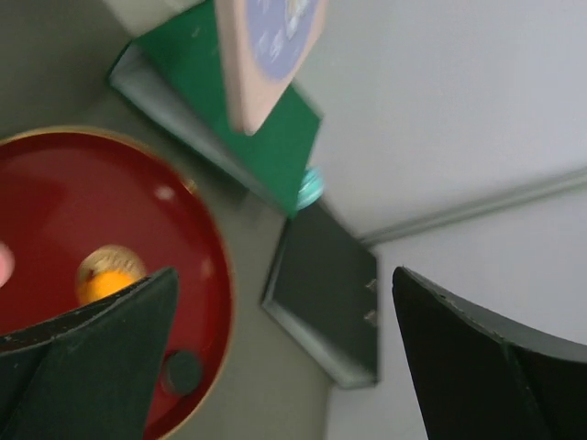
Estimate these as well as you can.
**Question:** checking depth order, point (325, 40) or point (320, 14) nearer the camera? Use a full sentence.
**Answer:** Comparing point (325, 40) with point (320, 14), the nearer to the camera is point (320, 14).

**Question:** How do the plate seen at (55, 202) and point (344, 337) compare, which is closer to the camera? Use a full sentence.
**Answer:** In this photo, of the plate seen at (55, 202) and point (344, 337), the one closer to the camera is the plate seen at (55, 202).

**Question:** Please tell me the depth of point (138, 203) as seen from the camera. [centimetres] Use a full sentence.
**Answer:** Seen from the camera, point (138, 203) lies at a depth of 39.9 cm.

